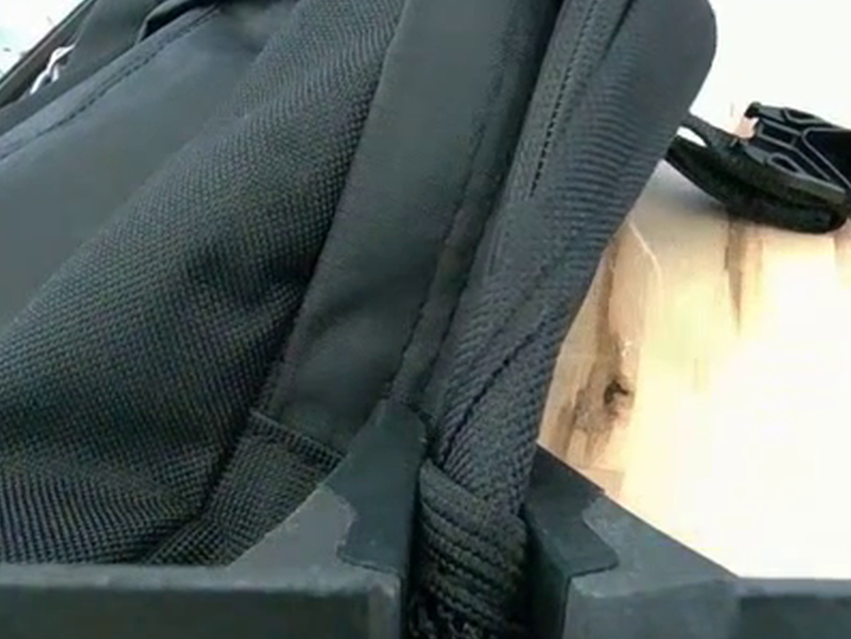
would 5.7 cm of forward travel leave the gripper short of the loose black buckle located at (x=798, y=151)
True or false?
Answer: true
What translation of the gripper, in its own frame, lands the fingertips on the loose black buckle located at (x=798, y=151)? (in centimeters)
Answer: right by 10.2 / up by 3.5 / forward by 9.1
